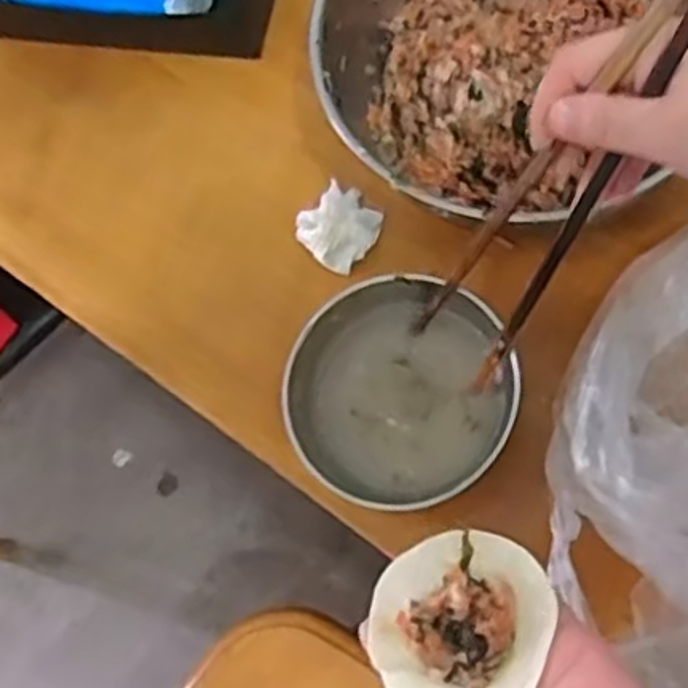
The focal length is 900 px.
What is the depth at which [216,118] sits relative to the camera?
595mm

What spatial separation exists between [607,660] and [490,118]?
0.302 metres

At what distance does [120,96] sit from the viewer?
61.1cm

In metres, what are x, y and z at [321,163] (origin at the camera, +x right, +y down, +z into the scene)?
(-0.013, -0.114, 0.565)

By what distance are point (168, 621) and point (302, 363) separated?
0.898 m

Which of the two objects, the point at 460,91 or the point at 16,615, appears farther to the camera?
the point at 16,615

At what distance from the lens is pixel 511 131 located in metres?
0.519

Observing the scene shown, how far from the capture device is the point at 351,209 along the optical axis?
551 mm

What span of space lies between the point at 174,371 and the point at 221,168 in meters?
0.133

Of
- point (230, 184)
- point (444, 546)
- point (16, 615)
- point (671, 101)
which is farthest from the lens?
point (16, 615)

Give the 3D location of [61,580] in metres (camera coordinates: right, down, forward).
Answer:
(-0.364, 0.305, 1.333)

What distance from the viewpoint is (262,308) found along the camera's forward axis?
54.9 centimetres

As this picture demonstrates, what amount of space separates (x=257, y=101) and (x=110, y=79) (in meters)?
0.101

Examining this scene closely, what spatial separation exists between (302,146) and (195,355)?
0.144m

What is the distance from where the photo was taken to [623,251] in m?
0.510

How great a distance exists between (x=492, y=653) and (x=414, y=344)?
173 mm

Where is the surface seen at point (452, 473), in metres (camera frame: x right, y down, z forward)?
(0.057, 0.065, 0.475)

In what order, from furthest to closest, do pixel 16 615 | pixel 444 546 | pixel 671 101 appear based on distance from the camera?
pixel 16 615
pixel 444 546
pixel 671 101

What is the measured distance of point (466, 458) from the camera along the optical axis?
476 millimetres

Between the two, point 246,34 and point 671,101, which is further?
point 246,34

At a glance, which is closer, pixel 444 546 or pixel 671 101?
pixel 671 101

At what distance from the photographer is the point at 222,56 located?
0.603 m

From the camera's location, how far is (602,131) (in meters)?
0.335
